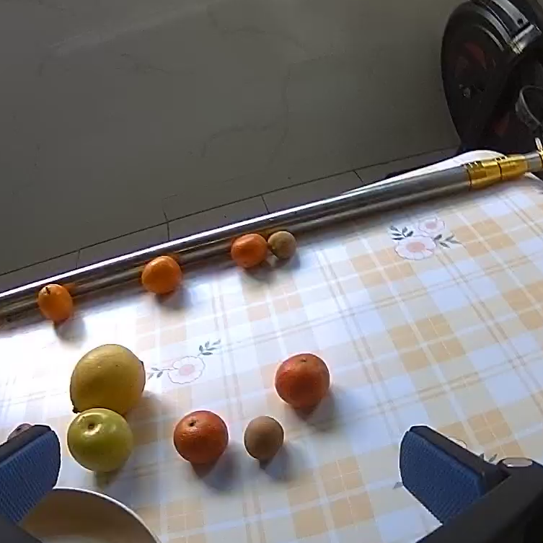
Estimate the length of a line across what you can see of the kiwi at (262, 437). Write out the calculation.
Actual size ≈ 2.9 cm
Edges: (249, 455), (276, 420)
Apparent size = √((276 - 249)² + (455 - 420)²) = 44 px
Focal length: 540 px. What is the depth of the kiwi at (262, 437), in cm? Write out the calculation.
Distance from the camera = focal length · actual size / apparent size = 540 · 2.9 / 44 = 35.6 cm
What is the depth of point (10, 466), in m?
0.10
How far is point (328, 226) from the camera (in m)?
0.53
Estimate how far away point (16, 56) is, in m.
1.24
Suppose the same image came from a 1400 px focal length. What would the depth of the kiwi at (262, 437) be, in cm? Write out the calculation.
Distance from the camera = focal length · actual size / apparent size = 1400 · 2.9 / 44 = 92.3 cm
